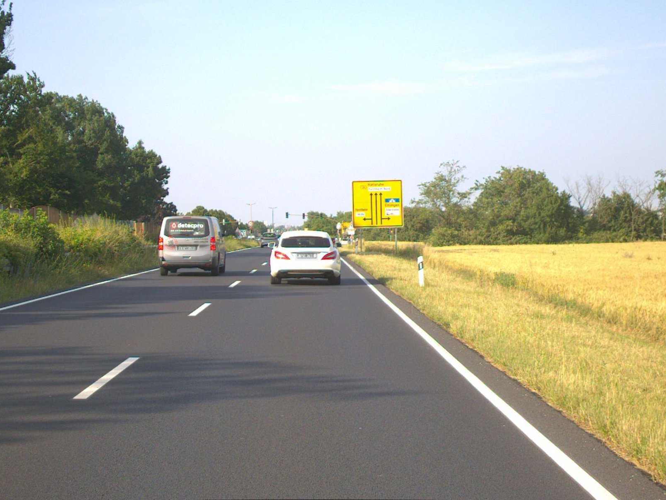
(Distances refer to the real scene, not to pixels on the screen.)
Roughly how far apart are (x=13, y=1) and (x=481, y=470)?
73.1 metres

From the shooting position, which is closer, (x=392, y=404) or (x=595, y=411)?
(x=595, y=411)

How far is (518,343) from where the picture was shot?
701 inches

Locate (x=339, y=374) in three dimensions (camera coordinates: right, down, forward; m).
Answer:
(0.07, 1.30, 14.96)

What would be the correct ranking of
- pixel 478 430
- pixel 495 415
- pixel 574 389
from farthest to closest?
pixel 574 389
pixel 495 415
pixel 478 430

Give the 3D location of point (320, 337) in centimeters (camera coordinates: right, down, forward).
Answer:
(-17, 120, 1970)

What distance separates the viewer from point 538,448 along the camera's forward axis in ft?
32.5

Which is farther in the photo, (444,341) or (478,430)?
(444,341)

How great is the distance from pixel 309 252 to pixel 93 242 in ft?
38.0

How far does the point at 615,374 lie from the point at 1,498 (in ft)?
27.8

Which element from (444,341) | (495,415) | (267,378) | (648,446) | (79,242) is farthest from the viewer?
(79,242)

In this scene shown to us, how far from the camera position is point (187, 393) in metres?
13.0

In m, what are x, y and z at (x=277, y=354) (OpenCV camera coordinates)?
(-0.68, 1.25, 17.20)

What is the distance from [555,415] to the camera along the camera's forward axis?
11729 millimetres

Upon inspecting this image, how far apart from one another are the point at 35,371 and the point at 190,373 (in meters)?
1.74

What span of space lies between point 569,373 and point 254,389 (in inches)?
127

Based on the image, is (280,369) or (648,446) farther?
(280,369)

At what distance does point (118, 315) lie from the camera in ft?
79.7

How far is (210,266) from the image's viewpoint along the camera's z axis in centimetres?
4319

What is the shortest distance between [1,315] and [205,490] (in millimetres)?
16272

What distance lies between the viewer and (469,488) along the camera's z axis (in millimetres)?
8414

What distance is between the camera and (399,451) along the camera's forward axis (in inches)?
384

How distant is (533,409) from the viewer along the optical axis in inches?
473
